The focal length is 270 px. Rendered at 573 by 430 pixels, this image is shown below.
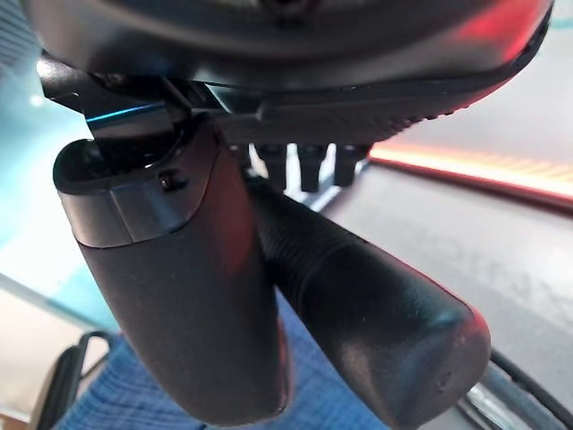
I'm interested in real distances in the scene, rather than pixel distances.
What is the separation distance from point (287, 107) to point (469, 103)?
4.2 centimetres

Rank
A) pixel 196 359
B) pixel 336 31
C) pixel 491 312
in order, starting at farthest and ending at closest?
pixel 491 312 > pixel 196 359 > pixel 336 31

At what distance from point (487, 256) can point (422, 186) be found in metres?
0.307

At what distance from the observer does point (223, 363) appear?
0.067m

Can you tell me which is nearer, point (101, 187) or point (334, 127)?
point (101, 187)

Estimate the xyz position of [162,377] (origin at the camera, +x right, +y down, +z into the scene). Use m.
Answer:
(-0.030, 0.038, 0.067)

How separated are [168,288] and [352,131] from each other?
2.48 inches

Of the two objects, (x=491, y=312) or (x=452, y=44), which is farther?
(x=491, y=312)

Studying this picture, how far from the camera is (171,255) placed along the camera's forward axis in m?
0.058

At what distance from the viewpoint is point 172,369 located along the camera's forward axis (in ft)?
0.216

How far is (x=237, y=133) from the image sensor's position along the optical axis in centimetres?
7.9

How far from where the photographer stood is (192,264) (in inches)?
2.36

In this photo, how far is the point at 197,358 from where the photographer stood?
0.214 ft

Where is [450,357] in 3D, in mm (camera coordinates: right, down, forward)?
(34, 28, 56)

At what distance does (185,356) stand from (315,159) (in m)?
0.092

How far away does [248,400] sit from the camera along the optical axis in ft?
0.239

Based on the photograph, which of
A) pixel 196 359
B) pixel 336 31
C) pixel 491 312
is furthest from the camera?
pixel 491 312

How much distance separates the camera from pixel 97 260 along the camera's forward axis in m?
0.057

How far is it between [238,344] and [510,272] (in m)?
0.678

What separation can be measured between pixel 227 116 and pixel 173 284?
0.043m

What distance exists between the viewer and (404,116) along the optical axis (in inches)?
2.59

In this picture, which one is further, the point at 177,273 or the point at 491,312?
the point at 491,312

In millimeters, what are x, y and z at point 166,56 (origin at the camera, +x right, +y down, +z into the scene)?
(-20, -29, 46)
